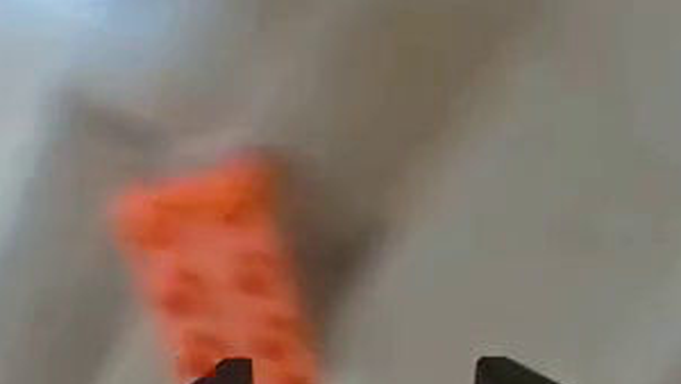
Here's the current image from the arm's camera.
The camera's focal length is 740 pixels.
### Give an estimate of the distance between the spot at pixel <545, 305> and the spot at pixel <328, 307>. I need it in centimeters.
5.6

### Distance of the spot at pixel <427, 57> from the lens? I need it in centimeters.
16.7

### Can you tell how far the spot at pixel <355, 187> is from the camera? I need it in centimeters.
17.4

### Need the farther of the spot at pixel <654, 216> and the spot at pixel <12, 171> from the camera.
spot at pixel <654, 216>

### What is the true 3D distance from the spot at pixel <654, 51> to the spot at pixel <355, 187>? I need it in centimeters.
7.4

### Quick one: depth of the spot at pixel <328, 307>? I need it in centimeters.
18.2

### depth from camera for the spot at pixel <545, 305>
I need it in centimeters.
19.0

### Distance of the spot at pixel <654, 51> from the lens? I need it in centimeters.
17.4

